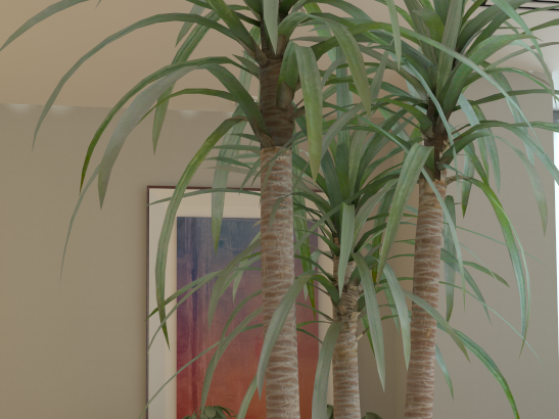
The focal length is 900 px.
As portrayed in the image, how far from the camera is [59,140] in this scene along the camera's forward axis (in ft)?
20.1

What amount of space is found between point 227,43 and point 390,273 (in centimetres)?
402

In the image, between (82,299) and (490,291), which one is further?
(82,299)

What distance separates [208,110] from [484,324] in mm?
2375

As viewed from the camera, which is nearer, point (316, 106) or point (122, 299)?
point (316, 106)

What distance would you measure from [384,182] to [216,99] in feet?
15.4

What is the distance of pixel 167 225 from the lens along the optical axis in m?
1.37

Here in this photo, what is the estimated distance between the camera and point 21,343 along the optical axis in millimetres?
5819

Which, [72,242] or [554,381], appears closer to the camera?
[554,381]

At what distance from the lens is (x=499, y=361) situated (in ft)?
16.4

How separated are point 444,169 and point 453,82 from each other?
0.40ft

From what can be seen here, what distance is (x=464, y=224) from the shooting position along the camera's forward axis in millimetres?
5180

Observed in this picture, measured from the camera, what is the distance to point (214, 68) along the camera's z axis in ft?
3.82

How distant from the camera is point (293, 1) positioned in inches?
52.3

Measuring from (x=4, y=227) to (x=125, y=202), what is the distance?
2.51 feet

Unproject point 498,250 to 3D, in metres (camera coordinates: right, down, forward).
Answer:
(1.26, 0.23, 5.15)

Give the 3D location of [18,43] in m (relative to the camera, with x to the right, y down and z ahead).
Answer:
(-1.38, -0.87, 5.21)

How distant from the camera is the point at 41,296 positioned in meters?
5.89

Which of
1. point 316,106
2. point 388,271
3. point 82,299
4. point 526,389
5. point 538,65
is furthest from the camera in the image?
point 82,299

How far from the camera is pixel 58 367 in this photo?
5796 millimetres

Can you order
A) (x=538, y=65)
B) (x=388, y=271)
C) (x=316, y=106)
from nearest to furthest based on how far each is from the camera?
(x=316, y=106) → (x=388, y=271) → (x=538, y=65)

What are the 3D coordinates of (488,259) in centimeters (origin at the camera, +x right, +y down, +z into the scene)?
(121, 28, 514)

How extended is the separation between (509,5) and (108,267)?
196 inches
